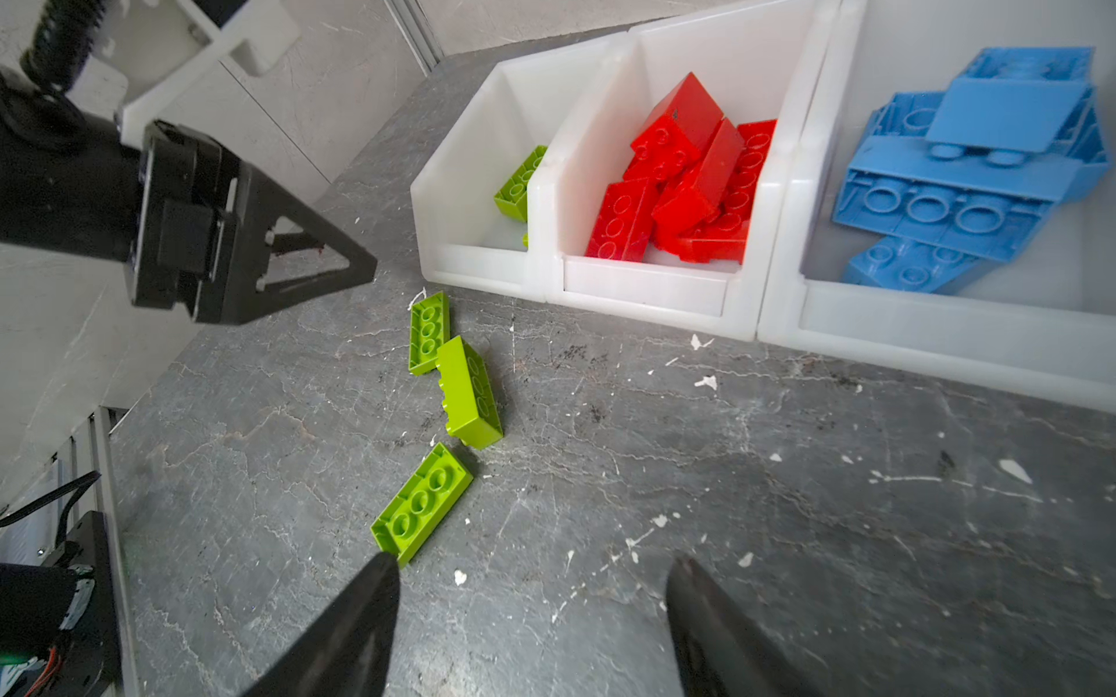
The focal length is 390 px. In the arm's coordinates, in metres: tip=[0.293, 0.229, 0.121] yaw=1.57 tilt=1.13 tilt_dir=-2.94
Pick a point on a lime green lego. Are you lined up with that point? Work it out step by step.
Lime green lego: at (439, 482)
Where the gripper would land if it went straight down: (625, 604)
Gap right in the picture ≈ -0.106 m
Gap up in the picture ≈ 0.064 m
Picture right, in the arm's axes = (cos(yaw), sin(yaw)) = (cos(1.57), sin(1.57)) = (0.001, 1.000)
Picture up, in the arm's axes = (-sin(yaw), cos(yaw)) = (-1.000, 0.001)
Move = gap right × picture right + gap up × picture up = -0.106 × (0.001, 1.000) + 0.064 × (-1.000, 0.001) = (-0.064, -0.106) m
Goal = tip + move = (0.293, 0.229) + (-0.064, -0.106) = (0.229, 0.123) m
Distance to move = √((-0.064)² + (-0.106)²) = 0.124 m
Lined up (within 0.02 m)? 0.124 ≥ 0.02, so no
